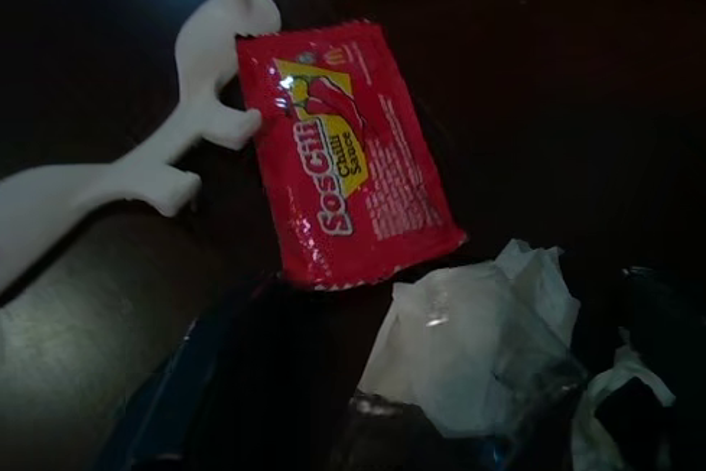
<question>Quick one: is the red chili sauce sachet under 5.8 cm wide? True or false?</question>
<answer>True.</answer>
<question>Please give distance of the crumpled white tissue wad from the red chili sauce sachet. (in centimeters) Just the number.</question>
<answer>4.5</answer>
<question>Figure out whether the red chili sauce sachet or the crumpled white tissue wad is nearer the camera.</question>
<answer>crumpled white tissue wad</answer>
